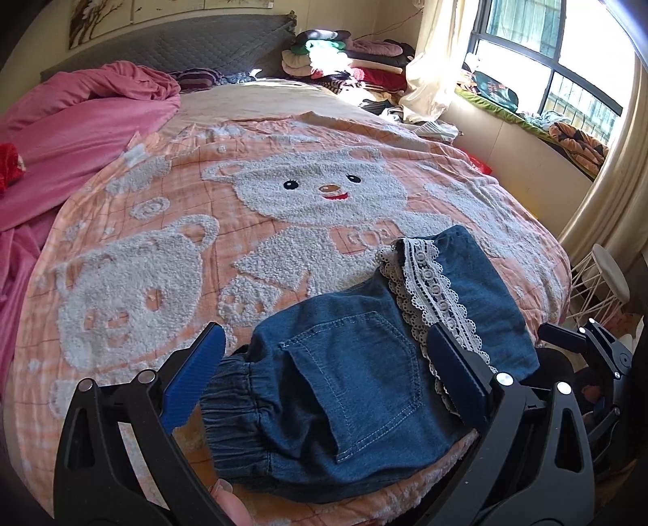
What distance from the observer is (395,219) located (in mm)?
359

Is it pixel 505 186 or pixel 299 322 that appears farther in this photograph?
pixel 505 186

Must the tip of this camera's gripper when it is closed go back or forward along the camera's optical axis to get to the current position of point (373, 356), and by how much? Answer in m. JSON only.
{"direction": "forward", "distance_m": 0.066}

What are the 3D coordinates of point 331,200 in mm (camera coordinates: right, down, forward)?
(13, -87, 364)

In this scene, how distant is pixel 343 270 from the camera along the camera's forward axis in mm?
279

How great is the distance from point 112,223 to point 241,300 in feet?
0.92

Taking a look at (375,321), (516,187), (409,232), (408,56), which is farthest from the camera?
(408,56)

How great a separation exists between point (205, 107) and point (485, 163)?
1.82 m

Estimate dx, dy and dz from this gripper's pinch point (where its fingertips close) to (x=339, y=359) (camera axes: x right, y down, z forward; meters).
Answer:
(0.012, 0.039, 0.042)

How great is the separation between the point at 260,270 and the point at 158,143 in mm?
555

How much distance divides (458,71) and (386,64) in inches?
22.97

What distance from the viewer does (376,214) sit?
362 millimetres

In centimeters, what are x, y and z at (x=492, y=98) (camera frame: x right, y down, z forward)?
(136.2, -129.0, 134.6)

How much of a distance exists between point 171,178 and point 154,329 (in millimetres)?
306

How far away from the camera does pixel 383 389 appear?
181 mm

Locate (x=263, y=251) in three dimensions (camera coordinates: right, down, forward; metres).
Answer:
(-0.069, -0.007, 0.282)

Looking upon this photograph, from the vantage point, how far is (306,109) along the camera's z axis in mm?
808

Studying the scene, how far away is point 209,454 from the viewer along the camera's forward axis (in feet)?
0.43

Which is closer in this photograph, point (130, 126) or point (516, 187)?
point (130, 126)

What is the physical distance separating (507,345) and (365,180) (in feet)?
1.16

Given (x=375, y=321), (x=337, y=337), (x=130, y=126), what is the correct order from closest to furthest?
(x=337, y=337) < (x=375, y=321) < (x=130, y=126)

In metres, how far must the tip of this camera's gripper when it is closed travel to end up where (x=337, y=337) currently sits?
0.07

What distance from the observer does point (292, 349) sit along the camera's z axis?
16.3 cm

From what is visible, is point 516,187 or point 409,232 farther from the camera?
point 516,187

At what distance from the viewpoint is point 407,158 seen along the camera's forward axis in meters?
0.54

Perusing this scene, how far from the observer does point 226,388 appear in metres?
0.13

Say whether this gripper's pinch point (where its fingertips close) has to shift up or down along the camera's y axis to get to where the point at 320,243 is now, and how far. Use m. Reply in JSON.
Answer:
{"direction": "up", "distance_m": 0.052}
